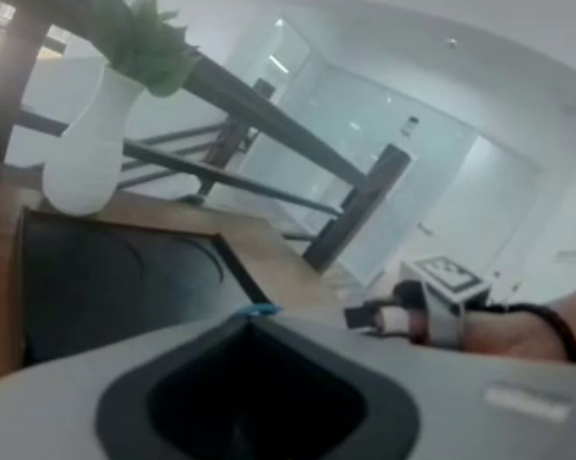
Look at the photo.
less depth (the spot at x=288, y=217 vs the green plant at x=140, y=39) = the green plant at x=140, y=39
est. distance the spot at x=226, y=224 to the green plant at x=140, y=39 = 0.439 meters
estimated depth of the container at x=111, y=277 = 0.202 meters
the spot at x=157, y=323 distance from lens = 0.204 meters
